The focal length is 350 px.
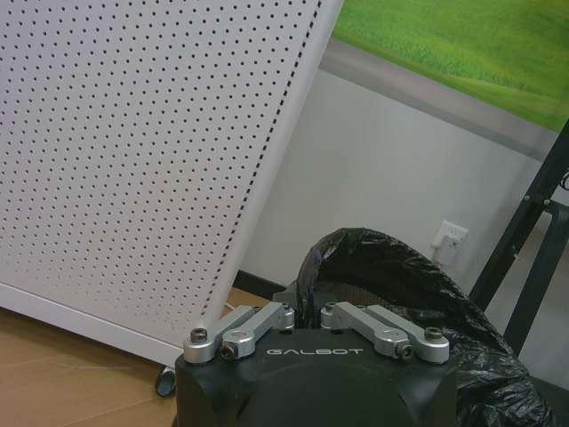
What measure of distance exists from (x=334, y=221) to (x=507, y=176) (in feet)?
1.700

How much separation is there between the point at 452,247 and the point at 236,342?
3.317 feet

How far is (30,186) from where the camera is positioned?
545mm

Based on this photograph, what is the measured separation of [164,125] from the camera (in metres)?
0.516

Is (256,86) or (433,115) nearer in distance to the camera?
(256,86)

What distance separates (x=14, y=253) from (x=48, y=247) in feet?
0.195

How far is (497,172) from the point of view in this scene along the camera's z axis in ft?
3.322

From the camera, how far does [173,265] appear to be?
0.567 meters

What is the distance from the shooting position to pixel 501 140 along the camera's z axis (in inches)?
39.03

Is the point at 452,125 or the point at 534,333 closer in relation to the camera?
the point at 452,125

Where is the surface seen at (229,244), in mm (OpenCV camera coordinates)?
(-89, 39, 562)

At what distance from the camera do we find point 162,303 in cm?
58.3

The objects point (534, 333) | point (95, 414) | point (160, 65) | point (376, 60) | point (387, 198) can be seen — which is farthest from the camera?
point (534, 333)

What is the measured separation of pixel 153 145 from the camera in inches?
20.61

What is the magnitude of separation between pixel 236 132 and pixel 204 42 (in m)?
0.130

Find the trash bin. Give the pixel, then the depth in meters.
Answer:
[400, 276], 0.324 meters

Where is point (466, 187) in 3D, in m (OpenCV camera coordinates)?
(0.531, -0.096, 1.025)

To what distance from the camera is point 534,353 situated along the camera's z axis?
3.769 feet
